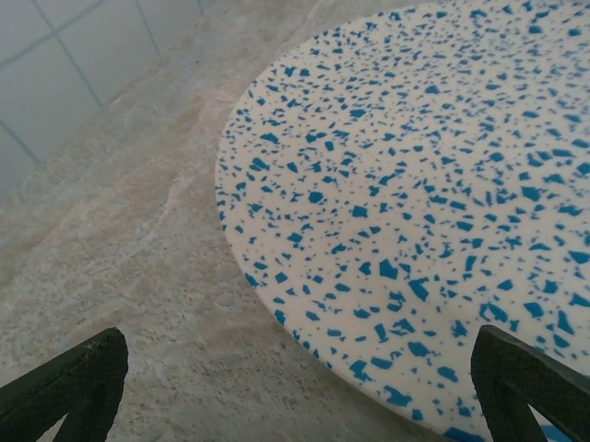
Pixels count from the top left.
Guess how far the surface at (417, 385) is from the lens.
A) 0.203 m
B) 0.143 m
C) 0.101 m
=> C
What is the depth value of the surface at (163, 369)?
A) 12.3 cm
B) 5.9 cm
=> A
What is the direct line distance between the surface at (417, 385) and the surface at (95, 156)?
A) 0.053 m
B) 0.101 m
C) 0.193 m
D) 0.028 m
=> C
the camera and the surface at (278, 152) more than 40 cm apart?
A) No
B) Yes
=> A
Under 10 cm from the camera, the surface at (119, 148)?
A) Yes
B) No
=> B
